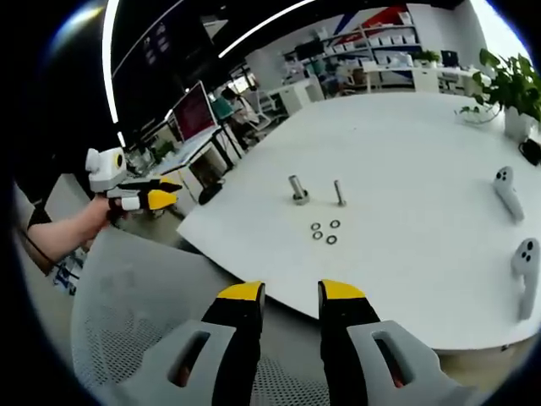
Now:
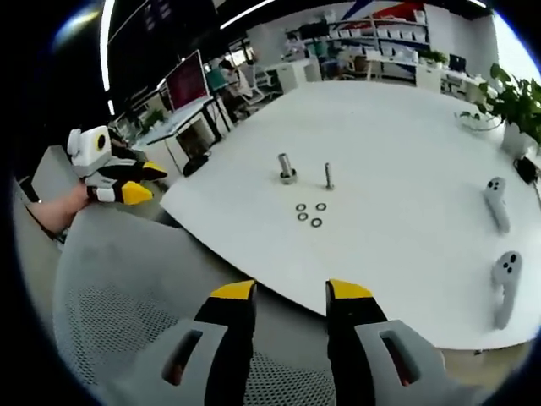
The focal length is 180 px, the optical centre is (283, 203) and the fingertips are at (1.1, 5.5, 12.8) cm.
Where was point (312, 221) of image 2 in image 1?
[327, 239]
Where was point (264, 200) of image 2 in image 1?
[279, 223]
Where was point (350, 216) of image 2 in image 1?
[363, 230]
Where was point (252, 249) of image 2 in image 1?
[270, 270]
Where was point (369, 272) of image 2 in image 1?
[386, 282]
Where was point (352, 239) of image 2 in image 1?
[367, 252]
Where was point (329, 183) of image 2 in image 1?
[340, 199]
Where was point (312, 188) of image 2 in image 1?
[325, 206]
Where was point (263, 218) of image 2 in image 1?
[279, 240]
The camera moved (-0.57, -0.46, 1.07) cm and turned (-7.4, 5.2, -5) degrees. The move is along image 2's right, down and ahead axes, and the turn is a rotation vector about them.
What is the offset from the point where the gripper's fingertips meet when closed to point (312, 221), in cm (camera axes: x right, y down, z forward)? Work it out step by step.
In image 1: (327, 239)
Lens distortion: small
Without the rotation = (327, 239) rotated by (7.4, -5.2, 5) degrees = (307, 218)
Parallax in x = 307 − 312 = -5 px, too small to triangulate
Depth ≈ 30.6 cm
Right of the camera = (x − centre x) × depth ÷ focal length = (312 − 283) × 30.6 ÷ 180 = 4.9 cm
Down from the camera = (y − centre y) × depth ÷ focal length = (221 − 203) × 30.6 ÷ 180 = 3.1 cm
From the fingertips = (right, down, depth) − fingertips = (4.9, 3.1, 30.6) − (1.1, 5.5, 12.8) = (3.8, -2.4, 17.8) cm
Would the fingertips close on that exact spot? no
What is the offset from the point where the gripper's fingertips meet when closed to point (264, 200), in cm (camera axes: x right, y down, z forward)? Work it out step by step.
In image 1: (279, 223)
Lens distortion: small
Without the rotation = (279, 223) rotated by (7.4, -5.2, 5) degrees = (262, 199)
Parallax in x = 262 − 264 = -2 px, too small to triangulate
Depth ≈ 37.3 cm
Right of the camera ≈ -4.1 cm
Down from the camera ≈ -0.5 cm
From the fingertips = (right, down, depth) − fingertips = (-4.1, -0.5, 37.3) − (1.1, 5.5, 12.8) = (-5.2, -6.0, 24.5) cm
Would the fingertips close on that exact spot? no
